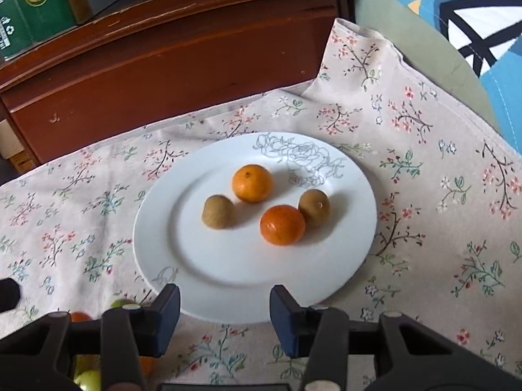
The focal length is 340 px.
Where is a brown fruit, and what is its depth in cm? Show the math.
Location: (313, 206)
Opposite edges: (302, 213), (329, 200)
Apparent size = sqrt((329 - 302)**2 + (213 - 200)**2) = 30 px
Physical size ~ 2.3 cm
Distance from the camera = focal length * physical size / apparent size = 340 * 2.3 / 30 = 26.1 cm
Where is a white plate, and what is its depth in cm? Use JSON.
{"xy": [226, 273], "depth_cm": 25.3}
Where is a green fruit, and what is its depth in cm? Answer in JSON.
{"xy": [90, 381], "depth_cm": 19.3}
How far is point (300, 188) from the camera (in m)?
0.293
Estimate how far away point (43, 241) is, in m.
0.341
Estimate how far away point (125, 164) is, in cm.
38.4
